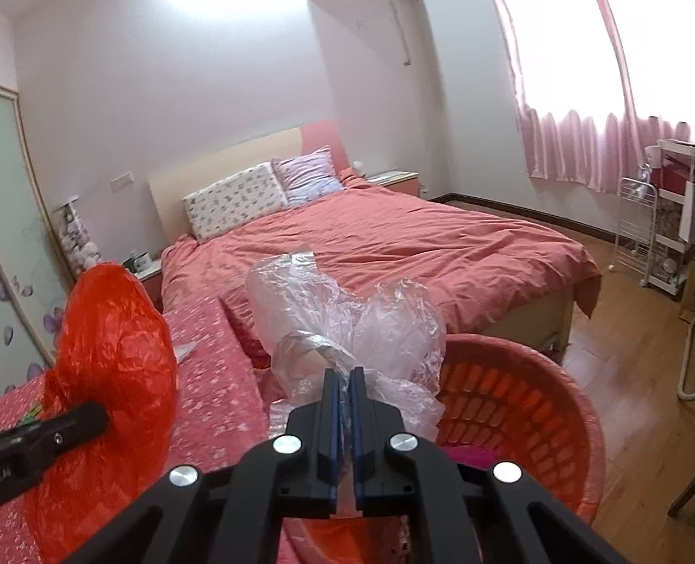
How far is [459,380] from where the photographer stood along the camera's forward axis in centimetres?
35.5

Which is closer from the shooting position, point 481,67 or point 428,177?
point 481,67

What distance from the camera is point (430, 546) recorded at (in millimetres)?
45

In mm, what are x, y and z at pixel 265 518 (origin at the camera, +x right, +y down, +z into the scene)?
(-16, 46, 52)

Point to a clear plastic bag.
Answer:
[346, 323]

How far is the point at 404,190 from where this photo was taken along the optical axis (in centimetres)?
252.2

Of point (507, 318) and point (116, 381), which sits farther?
point (507, 318)

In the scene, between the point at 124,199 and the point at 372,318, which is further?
the point at 124,199

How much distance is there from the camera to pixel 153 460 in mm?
152

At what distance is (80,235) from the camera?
1770 millimetres

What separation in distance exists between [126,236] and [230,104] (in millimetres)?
1248

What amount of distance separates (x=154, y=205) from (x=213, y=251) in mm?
808

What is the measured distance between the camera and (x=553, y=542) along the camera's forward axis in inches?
1.76

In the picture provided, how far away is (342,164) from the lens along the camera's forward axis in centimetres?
252.1

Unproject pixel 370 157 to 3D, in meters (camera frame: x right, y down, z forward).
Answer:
(0.199, -1.072, 2.733)

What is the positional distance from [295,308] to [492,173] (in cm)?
292.8

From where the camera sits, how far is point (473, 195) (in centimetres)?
292.2

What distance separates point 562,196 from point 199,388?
2571 mm
